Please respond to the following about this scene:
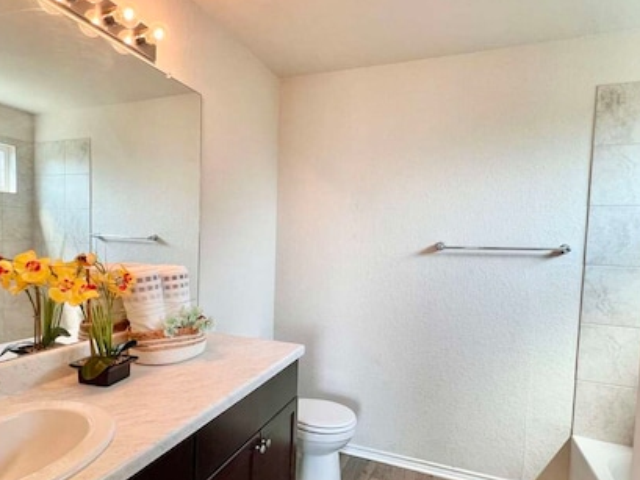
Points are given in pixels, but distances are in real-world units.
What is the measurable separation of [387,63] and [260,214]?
1114 mm

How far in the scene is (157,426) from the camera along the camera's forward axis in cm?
87

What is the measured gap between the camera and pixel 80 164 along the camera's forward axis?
1307 millimetres

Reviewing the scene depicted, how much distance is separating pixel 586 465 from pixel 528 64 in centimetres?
191

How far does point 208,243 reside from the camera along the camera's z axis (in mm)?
1835

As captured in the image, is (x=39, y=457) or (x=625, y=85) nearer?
(x=39, y=457)

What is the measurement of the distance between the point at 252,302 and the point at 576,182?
5.79ft

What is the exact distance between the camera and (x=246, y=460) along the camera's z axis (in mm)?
1203

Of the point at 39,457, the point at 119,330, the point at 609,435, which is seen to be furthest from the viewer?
the point at 609,435

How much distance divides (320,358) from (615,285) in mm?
1546

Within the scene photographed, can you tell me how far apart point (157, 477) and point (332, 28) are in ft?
6.53

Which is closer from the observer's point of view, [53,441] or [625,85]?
[53,441]

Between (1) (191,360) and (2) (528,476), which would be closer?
(1) (191,360)

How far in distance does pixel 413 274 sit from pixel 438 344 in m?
0.41

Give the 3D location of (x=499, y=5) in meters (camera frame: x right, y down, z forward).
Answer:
(0.75, -0.99, 1.83)

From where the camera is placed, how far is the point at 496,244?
2.14m

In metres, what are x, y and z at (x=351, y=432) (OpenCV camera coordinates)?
(0.15, 0.98, 1.93)

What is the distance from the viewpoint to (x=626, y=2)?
1819 millimetres

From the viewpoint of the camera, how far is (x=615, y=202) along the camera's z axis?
1990 mm

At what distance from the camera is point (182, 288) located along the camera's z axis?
149 centimetres

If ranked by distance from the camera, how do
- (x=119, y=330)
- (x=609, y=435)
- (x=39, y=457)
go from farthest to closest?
(x=609, y=435), (x=119, y=330), (x=39, y=457)

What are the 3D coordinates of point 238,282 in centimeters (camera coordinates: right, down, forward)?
(-46, 24, 211)

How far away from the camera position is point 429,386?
2.22 metres
